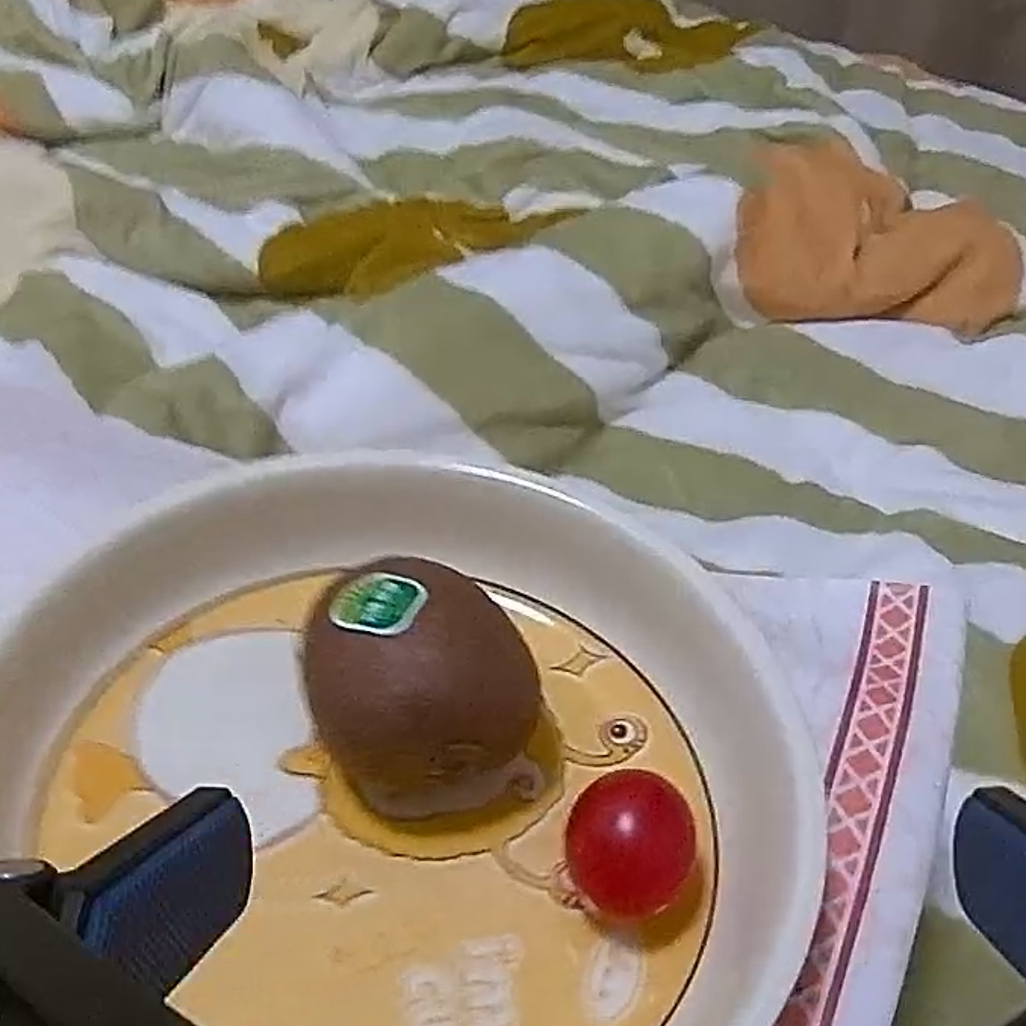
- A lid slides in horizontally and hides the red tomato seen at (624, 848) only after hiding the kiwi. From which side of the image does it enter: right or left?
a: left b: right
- a: left
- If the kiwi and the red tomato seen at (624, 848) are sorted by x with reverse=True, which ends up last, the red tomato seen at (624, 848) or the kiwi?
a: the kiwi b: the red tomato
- a: the kiwi
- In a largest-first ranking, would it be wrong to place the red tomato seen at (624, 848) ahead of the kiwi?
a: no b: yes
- b: yes
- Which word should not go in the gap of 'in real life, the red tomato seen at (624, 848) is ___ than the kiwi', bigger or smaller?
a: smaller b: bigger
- b: bigger
